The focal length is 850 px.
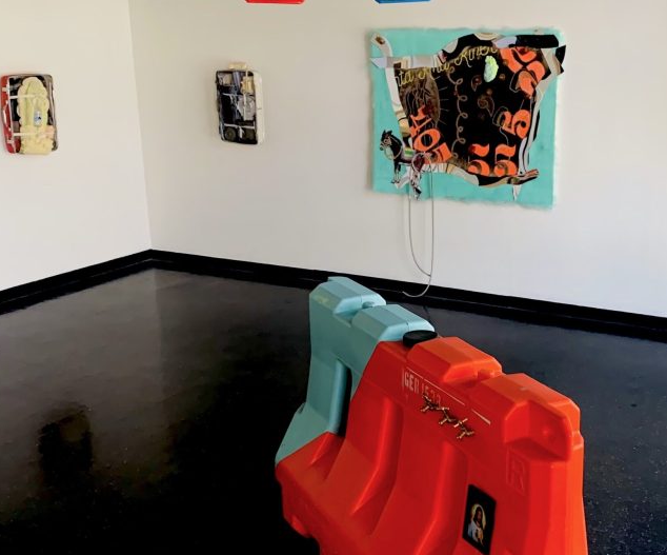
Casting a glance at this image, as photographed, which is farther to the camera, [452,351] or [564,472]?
[452,351]

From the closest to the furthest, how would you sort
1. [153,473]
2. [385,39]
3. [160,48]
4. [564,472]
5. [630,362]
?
[564,472], [153,473], [630,362], [385,39], [160,48]

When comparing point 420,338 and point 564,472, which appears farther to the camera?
point 420,338

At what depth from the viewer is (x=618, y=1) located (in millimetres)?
4532

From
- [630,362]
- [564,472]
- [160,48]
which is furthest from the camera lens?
[160,48]

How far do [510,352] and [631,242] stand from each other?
0.99m

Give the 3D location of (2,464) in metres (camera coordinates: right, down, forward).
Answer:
(-1.27, 0.72, 3.32)

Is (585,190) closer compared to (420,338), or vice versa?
(420,338)

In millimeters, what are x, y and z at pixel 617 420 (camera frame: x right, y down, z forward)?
(1218, 614, 3563)

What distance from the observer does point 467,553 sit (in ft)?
6.52

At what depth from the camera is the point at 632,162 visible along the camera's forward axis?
15.2 feet

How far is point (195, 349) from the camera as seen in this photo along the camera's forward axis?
4.61 meters

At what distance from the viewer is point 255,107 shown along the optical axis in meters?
5.79

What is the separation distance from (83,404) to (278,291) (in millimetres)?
2081

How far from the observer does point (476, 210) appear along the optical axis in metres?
5.20

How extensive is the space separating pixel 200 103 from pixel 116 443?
3.27 metres

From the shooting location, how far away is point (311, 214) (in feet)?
19.1

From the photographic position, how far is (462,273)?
534cm

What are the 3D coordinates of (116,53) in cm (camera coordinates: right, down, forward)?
(-153, -158, 621)

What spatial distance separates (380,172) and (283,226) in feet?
2.95

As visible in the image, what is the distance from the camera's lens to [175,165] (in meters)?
6.35

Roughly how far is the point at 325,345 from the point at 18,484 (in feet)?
4.20

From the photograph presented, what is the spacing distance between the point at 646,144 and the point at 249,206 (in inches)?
109
